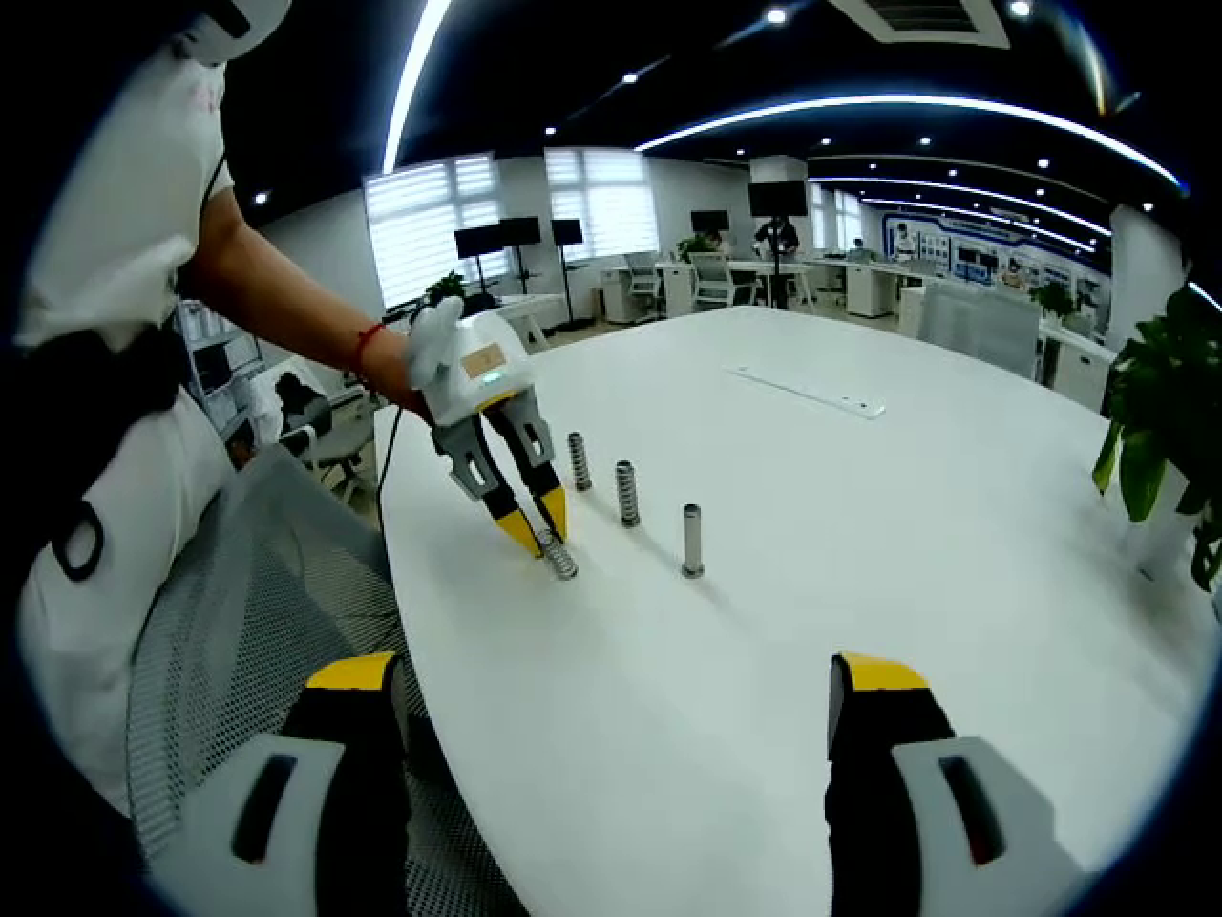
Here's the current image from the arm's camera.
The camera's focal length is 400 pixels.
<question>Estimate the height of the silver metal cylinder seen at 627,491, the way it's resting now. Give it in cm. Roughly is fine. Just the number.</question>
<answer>5</answer>
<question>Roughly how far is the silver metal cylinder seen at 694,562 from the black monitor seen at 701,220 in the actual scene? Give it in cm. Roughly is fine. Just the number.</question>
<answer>627</answer>
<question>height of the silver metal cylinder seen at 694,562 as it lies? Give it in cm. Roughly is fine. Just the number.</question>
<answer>6</answer>
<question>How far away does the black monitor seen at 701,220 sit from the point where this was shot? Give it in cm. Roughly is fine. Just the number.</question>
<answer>509</answer>
